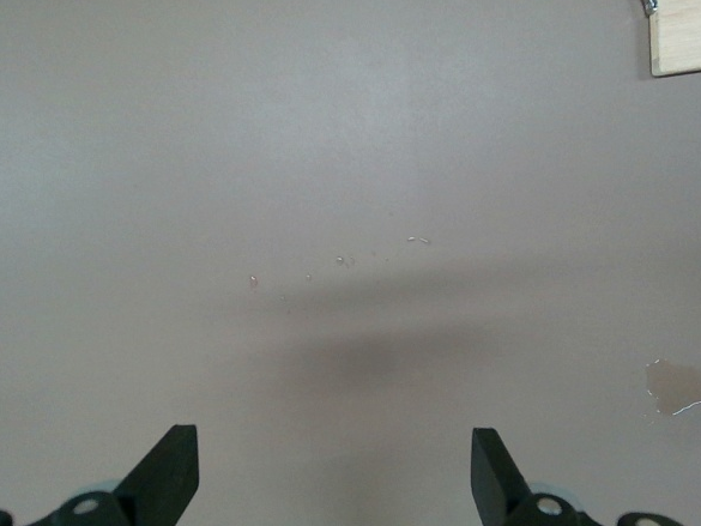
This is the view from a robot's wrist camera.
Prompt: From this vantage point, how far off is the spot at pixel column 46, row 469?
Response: Around 600 millimeters.

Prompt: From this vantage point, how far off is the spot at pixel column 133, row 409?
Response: Around 577 millimeters.

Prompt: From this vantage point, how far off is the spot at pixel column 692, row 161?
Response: Around 481 millimeters.

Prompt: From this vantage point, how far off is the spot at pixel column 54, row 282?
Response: Around 556 millimeters.

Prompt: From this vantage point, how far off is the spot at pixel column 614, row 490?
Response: Around 551 millimeters.

